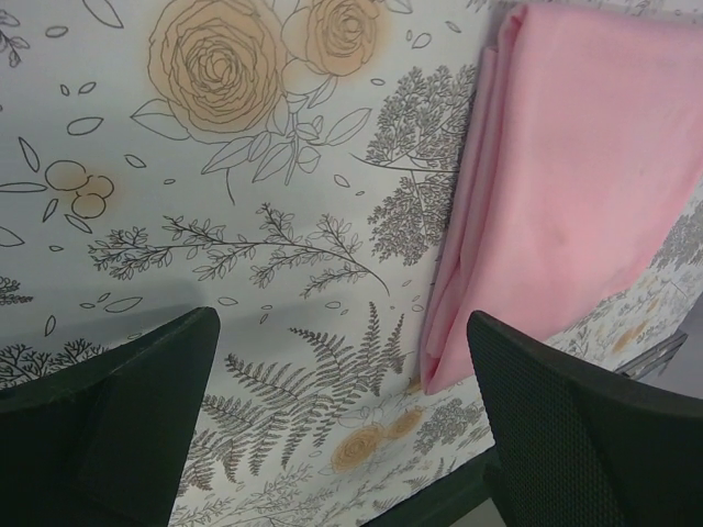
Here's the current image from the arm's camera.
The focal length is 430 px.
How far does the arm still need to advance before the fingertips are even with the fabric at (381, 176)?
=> Approx. 57 millimetres.
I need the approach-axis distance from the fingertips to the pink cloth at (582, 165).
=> Roughly 98 millimetres ahead of the tips.
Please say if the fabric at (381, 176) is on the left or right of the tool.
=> right
